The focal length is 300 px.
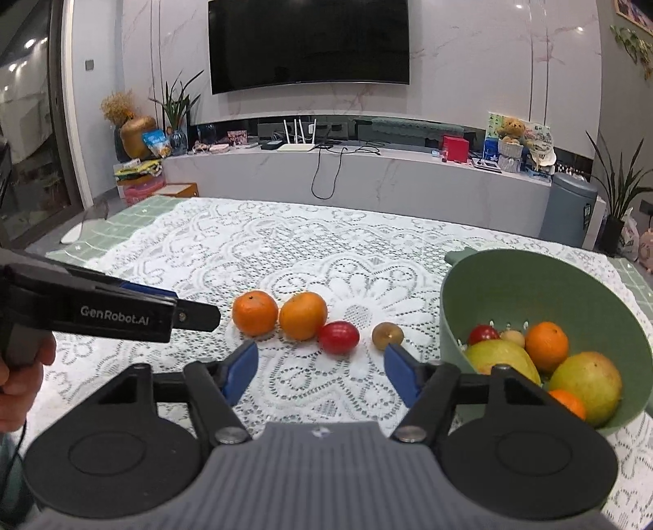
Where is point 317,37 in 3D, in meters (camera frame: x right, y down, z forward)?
(-0.028, -1.295, 1.298)

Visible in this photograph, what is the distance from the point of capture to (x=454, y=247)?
426 mm

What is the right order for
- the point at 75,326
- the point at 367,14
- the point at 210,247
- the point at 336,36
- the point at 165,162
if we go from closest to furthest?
the point at 75,326, the point at 210,247, the point at 367,14, the point at 336,36, the point at 165,162

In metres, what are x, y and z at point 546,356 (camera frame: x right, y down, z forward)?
(0.196, 0.072, 0.207)

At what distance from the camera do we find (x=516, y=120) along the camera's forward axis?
1.25 meters

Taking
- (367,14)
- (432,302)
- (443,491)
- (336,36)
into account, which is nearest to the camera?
(443,491)

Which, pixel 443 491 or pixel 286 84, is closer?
pixel 443 491

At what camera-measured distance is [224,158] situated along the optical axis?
5.590 feet

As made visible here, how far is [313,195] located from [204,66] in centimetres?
124.6

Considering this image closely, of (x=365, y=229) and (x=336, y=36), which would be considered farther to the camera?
(x=336, y=36)

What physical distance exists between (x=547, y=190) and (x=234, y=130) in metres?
1.98

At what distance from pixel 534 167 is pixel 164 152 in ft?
7.76

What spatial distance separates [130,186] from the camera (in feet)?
6.00

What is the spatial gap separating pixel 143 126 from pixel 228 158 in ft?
2.91

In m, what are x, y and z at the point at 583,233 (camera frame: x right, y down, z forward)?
(1.215, -0.190, 1.028)

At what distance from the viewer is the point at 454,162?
1400 mm

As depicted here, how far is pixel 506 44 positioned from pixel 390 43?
66.3 centimetres

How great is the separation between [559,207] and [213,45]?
2.15m

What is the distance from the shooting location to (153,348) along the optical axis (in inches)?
10.54

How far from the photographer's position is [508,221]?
4.492 ft

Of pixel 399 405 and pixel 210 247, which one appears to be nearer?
pixel 399 405

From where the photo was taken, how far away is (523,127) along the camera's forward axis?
1.25 m

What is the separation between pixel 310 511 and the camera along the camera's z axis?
0.118 feet
